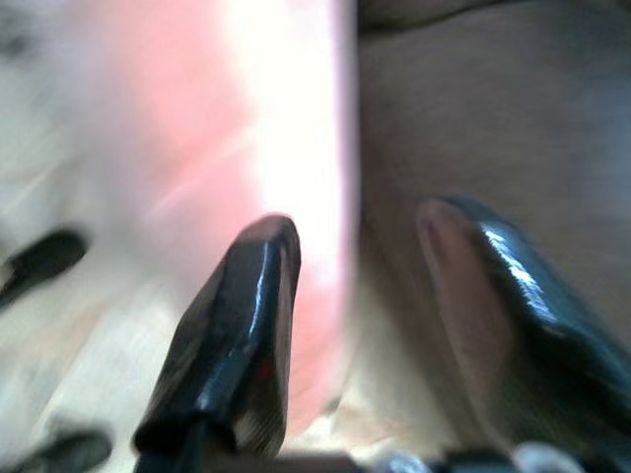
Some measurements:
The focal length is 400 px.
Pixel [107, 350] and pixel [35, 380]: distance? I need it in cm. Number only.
11.4
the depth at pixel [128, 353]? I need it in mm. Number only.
641
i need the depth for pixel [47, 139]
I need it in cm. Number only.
80.1
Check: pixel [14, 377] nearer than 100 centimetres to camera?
Yes.
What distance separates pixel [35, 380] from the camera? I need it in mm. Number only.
617
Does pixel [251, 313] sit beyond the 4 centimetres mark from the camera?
Yes.
